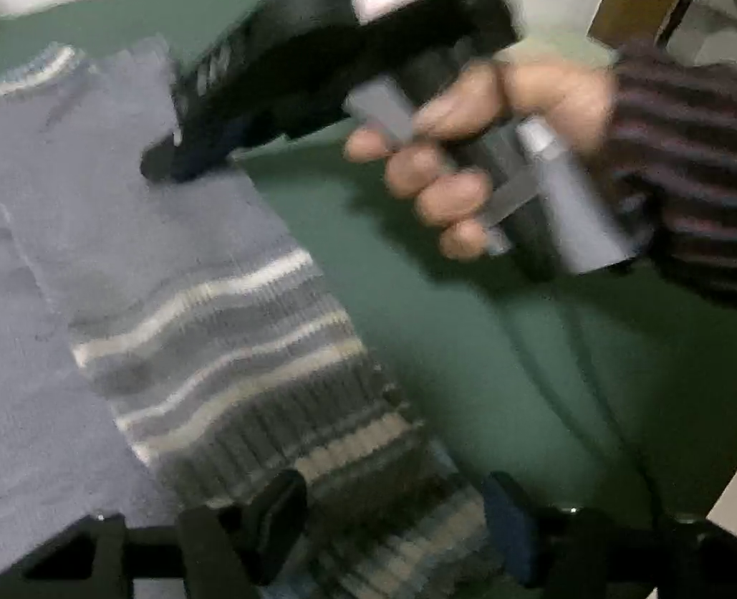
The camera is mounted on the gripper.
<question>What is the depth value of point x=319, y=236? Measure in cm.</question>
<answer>Roughly 27.5 centimetres from the viewpoint.</answer>
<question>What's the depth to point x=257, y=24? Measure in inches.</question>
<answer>About 6.7 inches.</answer>
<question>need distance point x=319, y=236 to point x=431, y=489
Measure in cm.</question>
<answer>About 14.5 centimetres, straight-line.</answer>
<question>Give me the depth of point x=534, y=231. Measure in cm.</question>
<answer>Looks like 19.4 centimetres.</answer>
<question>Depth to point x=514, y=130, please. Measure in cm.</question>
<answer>18.5 centimetres from the camera.</answer>
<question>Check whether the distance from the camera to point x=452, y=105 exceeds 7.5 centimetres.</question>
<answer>yes</answer>
